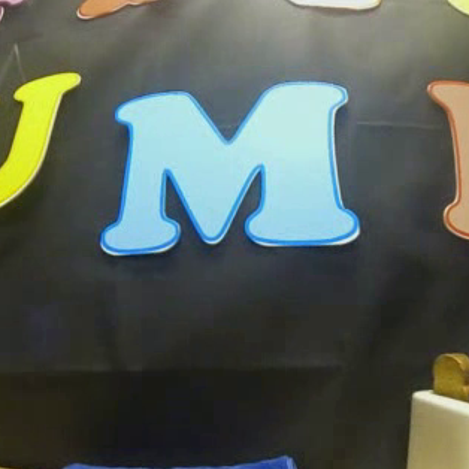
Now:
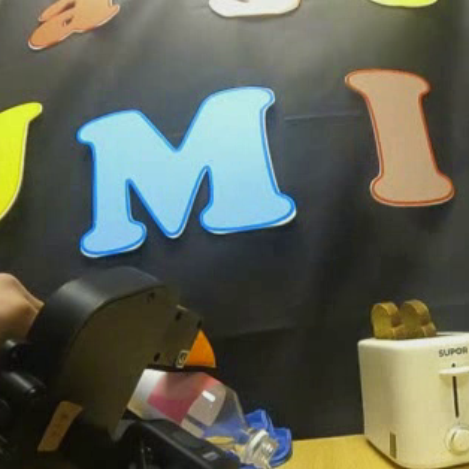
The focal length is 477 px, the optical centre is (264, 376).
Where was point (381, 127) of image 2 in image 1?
[462, 147]
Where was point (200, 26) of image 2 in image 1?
[269, 12]
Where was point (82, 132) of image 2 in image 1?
[122, 110]
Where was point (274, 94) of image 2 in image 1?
[347, 94]
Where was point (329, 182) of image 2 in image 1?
[397, 202]
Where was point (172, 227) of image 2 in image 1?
[211, 231]
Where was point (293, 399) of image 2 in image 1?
[324, 447]
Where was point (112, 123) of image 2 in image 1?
[157, 104]
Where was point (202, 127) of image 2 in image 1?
[260, 121]
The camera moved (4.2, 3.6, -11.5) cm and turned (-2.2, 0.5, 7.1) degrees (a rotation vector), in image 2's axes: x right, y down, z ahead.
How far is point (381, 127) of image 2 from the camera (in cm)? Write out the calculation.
Match in image 1: (462, 147)
Lens distortion: too large to triangulate
Estimated depth ≈ 72.1 cm
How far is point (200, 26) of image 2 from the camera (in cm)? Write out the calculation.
Match in image 1: (269, 12)
Lens distortion: too large to triangulate
Estimated depth ≈ 71.4 cm
